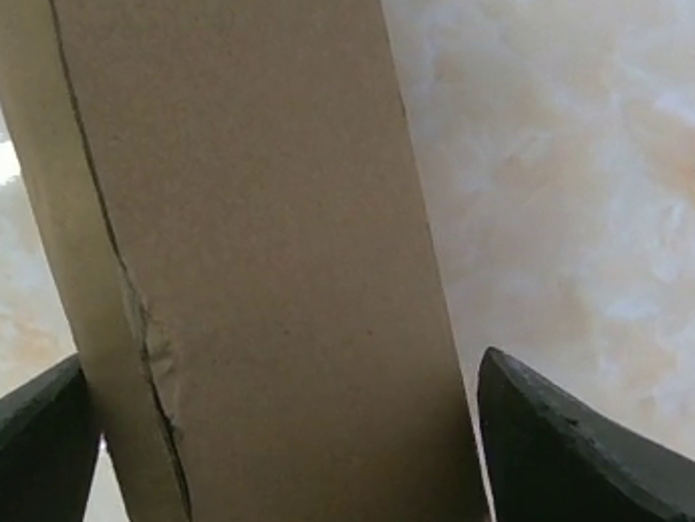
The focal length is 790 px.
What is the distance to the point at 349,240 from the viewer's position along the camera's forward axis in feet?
0.404

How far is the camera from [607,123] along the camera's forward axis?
12.46 inches

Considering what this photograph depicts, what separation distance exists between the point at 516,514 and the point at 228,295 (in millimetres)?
57

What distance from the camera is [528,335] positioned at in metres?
0.328

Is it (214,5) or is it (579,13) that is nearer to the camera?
(214,5)

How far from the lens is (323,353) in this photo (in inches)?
4.73

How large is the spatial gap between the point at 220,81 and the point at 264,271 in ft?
0.091

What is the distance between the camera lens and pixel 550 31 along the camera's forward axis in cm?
30.7

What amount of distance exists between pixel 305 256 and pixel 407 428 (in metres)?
0.034

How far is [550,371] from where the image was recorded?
1.089 ft

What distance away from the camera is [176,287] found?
0.107 m

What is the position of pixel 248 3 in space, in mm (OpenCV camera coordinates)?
(-14, -37, 114)

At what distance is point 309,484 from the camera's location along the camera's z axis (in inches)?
4.65

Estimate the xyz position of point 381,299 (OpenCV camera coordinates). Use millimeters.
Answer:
(5, 6, 127)

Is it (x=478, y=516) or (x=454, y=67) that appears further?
(x=454, y=67)

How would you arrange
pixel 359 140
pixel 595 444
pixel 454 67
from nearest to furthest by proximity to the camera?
1. pixel 595 444
2. pixel 359 140
3. pixel 454 67

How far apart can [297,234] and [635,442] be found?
0.054 m

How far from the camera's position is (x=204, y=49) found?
0.110 metres

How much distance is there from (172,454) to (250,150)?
44mm

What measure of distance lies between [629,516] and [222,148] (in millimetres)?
69

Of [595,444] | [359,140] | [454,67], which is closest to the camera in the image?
[595,444]

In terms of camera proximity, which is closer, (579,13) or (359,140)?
(359,140)

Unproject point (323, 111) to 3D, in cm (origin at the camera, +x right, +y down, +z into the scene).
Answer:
(-0.4, -2.3, 12.1)
